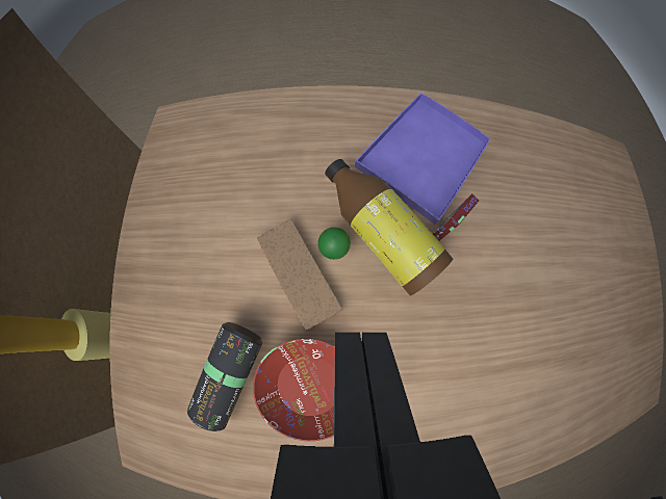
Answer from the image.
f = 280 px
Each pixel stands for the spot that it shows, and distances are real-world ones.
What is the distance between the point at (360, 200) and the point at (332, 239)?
roughly 56 mm
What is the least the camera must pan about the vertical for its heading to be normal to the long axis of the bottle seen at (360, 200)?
roughly 51°
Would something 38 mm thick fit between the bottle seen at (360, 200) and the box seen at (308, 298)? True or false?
true
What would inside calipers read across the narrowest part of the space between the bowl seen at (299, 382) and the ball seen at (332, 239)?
roughly 98 mm
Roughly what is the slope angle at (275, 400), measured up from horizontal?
roughly 48°
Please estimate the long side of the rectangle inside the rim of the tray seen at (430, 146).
roughly 184 mm
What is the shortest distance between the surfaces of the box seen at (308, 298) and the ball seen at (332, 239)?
roughly 11 mm
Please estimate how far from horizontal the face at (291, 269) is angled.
roughly 0°
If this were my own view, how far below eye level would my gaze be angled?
roughly 76°
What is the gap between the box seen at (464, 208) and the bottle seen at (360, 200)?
roughly 8 mm
